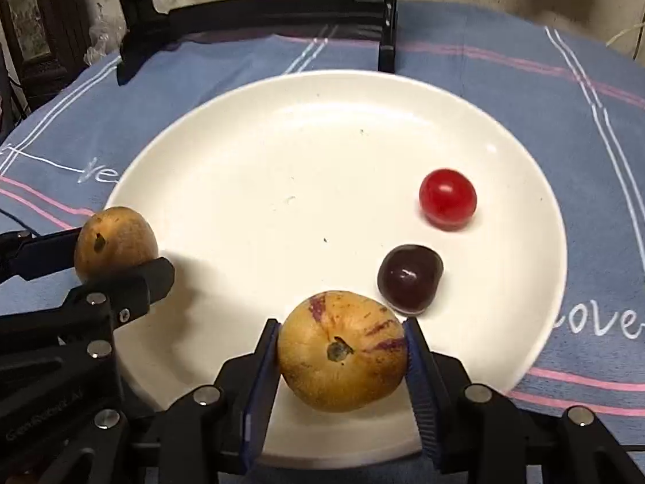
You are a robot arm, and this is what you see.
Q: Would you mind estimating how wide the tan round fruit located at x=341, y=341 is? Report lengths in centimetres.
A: 3.9 centimetres
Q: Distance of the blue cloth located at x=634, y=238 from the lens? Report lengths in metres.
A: 0.179 metres
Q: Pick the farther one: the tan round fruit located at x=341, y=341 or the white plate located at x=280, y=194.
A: The white plate
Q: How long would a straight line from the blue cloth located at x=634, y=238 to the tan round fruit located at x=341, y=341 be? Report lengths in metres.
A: 0.215 metres
